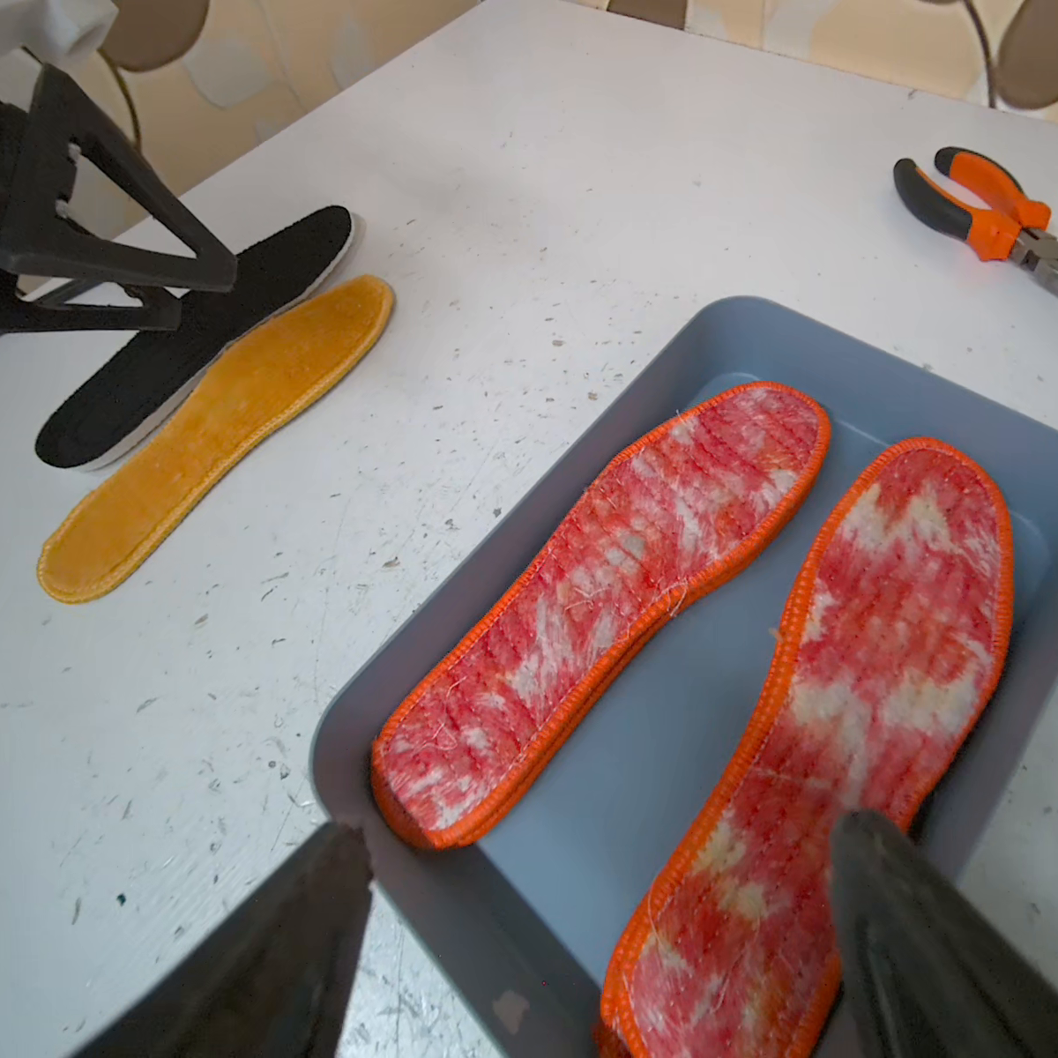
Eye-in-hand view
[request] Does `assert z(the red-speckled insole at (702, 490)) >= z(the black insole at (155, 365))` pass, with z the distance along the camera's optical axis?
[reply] no
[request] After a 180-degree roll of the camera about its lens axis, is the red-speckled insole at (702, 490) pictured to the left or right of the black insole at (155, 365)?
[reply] left
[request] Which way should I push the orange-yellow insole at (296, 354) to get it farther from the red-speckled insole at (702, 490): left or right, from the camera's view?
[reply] left
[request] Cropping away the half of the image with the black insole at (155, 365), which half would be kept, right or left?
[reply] right
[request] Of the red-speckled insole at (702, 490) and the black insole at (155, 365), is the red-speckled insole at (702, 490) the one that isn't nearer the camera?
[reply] no
